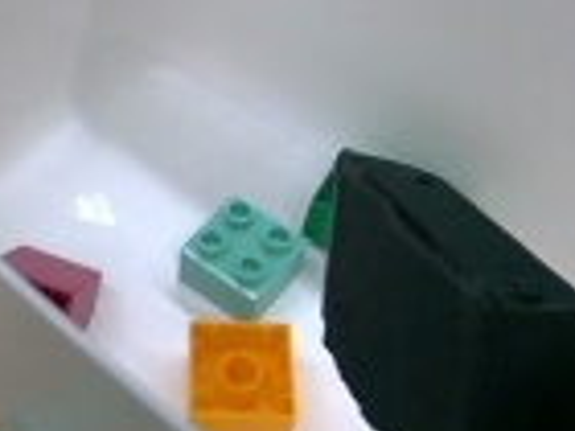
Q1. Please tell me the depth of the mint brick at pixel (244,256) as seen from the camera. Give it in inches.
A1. Around 12.1 inches.

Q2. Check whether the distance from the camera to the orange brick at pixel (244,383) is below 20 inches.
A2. Yes.

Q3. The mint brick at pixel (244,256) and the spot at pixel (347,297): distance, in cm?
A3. Around 21.0 centimeters.

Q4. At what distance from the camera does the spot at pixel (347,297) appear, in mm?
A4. Around 98 millimeters.

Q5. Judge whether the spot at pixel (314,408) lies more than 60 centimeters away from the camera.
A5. No.

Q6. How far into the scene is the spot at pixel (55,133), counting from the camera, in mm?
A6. Around 346 millimeters.

